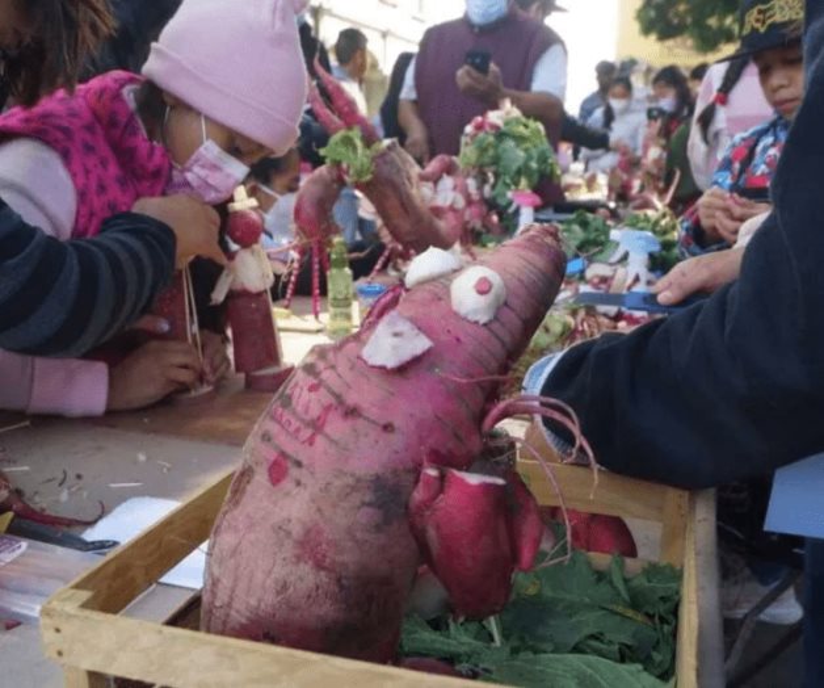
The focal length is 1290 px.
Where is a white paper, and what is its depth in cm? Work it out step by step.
Pixel: (139, 523)
Edge pixels: (113, 511), (204, 573)
Apparent span = sqrt((204 - 113)**2 + (573 - 511)**2) = 110 px
Actual span ~ 10.0 cm
Depth = focal length * actual span / apparent span = 1290 * 10.0 / 110 = 117.3 cm
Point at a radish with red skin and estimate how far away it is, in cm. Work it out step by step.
Pixel: (371, 470)
Edge pixels: (253, 636), (545, 226)
Apparent span = sqrt((545 - 253)**2 + (636 - 226)**2) = 503 px
Actual span ~ 35.8 cm
Depth = focal length * actual span / apparent span = 1290 * 35.8 / 503 = 91.8 cm
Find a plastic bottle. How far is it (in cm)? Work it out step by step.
Pixel: (340, 292)
Edge pixels: (339, 238), (340, 338)
Apparent span = sqrt((340 - 339)**2 + (338 - 238)**2) = 100 px
Actual span ~ 14.5 cm
Depth = focal length * actual span / apparent span = 1290 * 14.5 / 100 = 187.1 cm
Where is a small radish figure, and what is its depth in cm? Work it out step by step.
Pixel: (251, 300)
Edge pixels: (238, 187), (261, 389)
Apparent span = sqrt((261 - 238)**2 + (389 - 187)**2) = 203 px
Actual span ~ 25.9 cm
Depth = focal length * actual span / apparent span = 1290 * 25.9 / 203 = 164.6 cm
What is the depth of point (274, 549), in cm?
91.6
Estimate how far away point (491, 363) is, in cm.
95.7
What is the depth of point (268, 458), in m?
0.931
